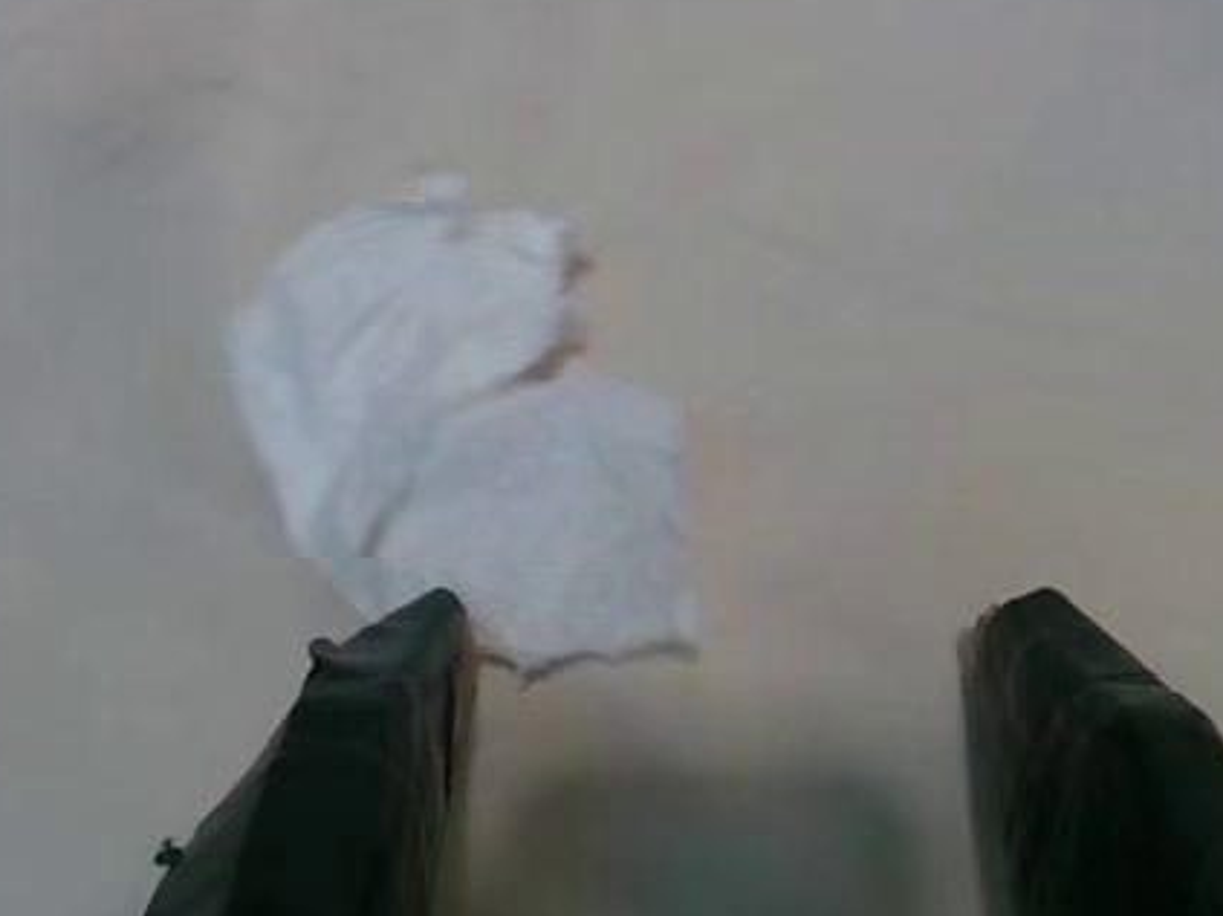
I'm wondering whether the tissue is less wide than 4 inches. Answer yes or no. Yes.
Report the depth value at the tissue. Round it. Say it as you would aloud. Five inches.
